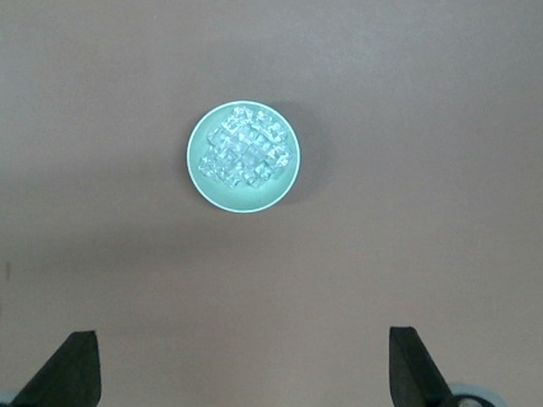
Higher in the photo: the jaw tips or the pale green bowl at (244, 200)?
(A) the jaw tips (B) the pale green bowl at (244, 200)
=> B
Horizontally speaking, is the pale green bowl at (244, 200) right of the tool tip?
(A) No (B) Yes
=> A
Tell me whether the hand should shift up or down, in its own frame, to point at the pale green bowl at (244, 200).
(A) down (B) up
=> A
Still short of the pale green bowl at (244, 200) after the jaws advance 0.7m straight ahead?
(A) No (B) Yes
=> A
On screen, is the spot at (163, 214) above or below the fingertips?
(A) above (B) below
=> A
